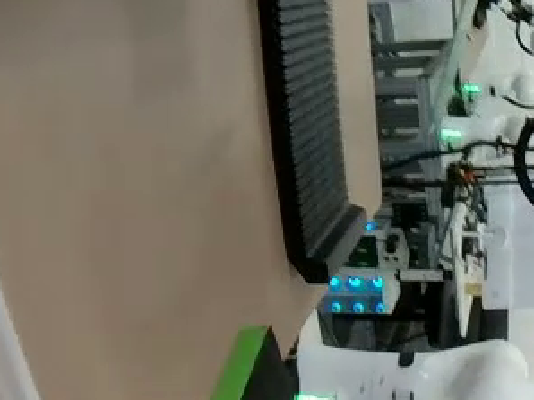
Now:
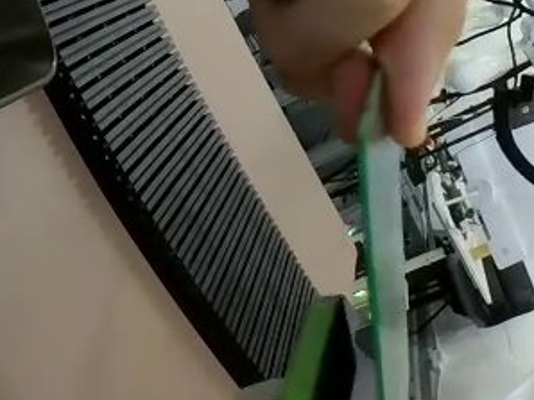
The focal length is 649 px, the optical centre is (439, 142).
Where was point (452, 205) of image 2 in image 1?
[466, 237]
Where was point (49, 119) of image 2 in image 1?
[252, 2]
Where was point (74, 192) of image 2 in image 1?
[250, 49]
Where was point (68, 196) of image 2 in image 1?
[246, 49]
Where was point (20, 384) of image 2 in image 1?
[191, 122]
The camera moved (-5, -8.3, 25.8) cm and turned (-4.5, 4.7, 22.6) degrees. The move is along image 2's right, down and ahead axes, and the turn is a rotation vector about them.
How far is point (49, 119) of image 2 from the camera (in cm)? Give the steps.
Same point in image 1: (252, 2)
Lens distortion: too large to triangulate
Depth ≈ 36.2 cm
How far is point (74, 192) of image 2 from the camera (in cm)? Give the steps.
Same point in image 1: (250, 49)
Lens distortion: too large to triangulate
Depth ≈ 36.0 cm
